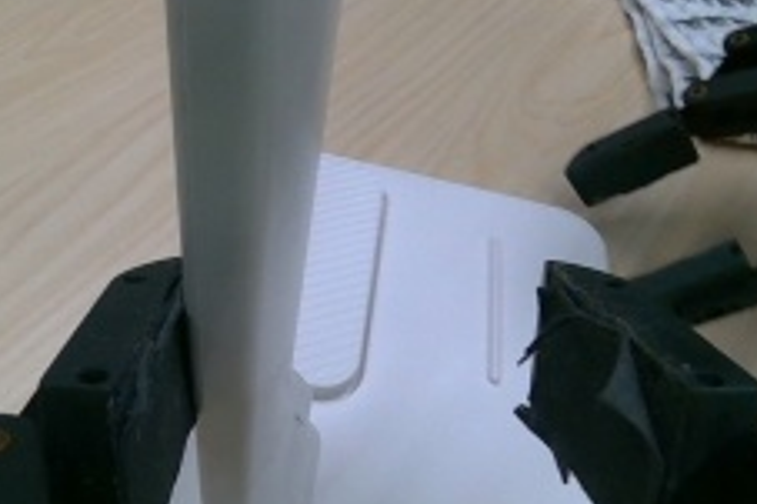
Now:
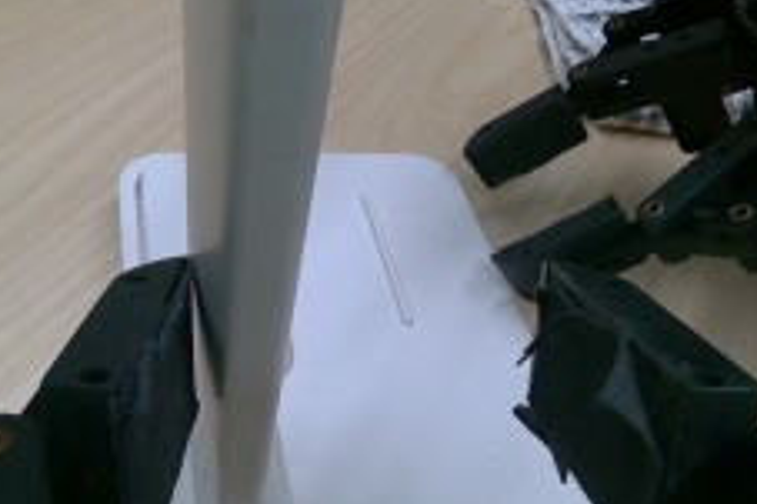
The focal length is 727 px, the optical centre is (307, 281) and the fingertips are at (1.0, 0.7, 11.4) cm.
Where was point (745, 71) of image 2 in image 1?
out of view
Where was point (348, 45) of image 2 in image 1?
[432, 50]
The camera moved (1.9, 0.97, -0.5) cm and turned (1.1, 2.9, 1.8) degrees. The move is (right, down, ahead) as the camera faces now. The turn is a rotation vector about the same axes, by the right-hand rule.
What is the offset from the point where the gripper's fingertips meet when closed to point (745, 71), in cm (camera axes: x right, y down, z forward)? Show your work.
Match in image 1: out of view, so can't triangulate
Depth ≈ 21.9 cm
Right of the camera = (x − centre x) × depth / focal length = (745 − 307) × 21.9 / 727 = 13.2 cm
Down from the camera = (y − centre y) × depth / focal length = (71 − 281) × 21.9 / 727 = -6.3 cm
From the fingertips = (right, down, depth) − fingertips = (13.2, -6.3, 21.9) − (1.0, 0.7, 11.4) = (12.2, -7.0, 10.5) cm
Would the fingertips close on that exact spot? no
